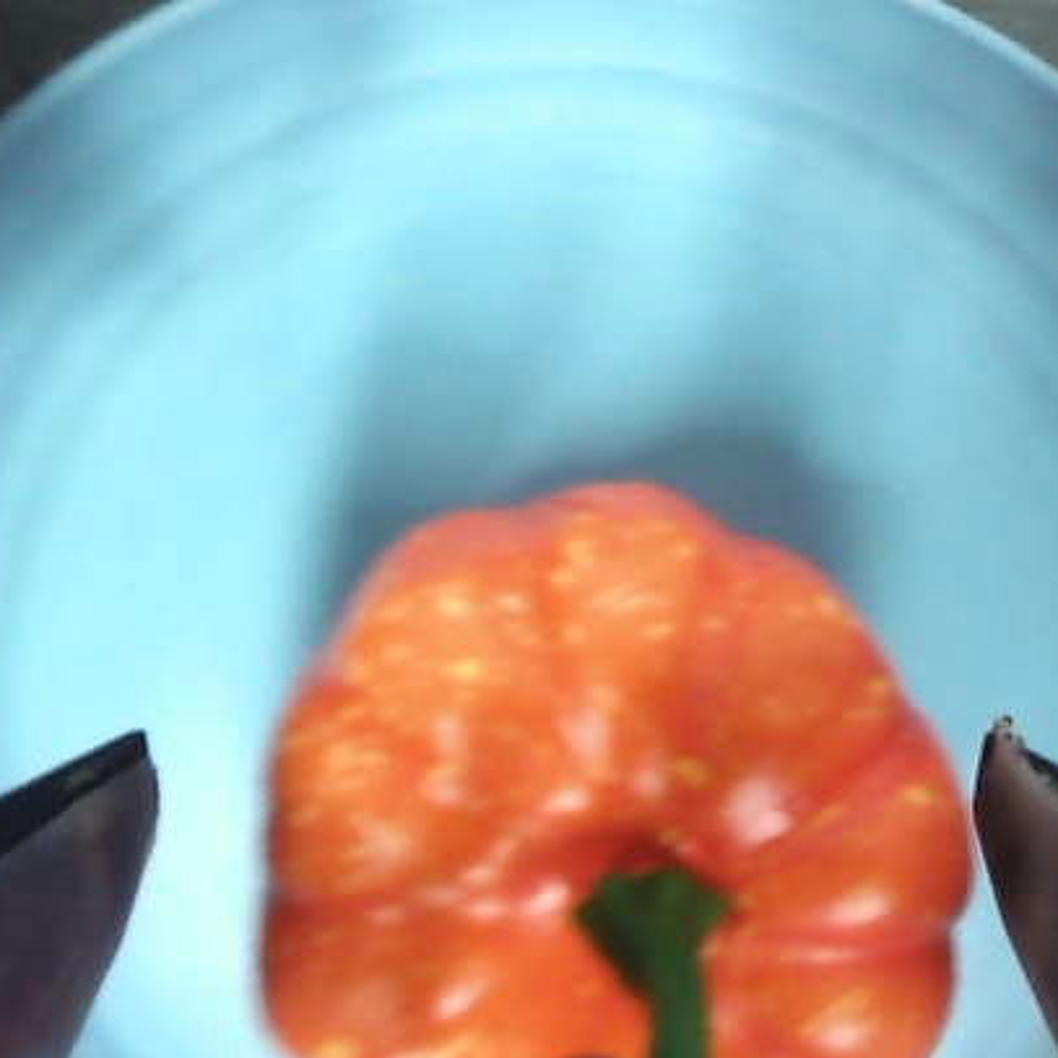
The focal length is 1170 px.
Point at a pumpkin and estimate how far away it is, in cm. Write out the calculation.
Pixel: (617, 778)
Opposite edges: (271, 824), (965, 824)
Size in pixels = 965 − 271 = 694 px
Actual size ≈ 6.8 cm
Distance = focal length × actual size / size in pixels = 1170 × 6.8 / 694 = 11.5 cm
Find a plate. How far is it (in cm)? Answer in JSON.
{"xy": [503, 258], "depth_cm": 16.5}
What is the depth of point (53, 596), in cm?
16.5
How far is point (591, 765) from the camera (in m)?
0.107
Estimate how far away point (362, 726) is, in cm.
11.1
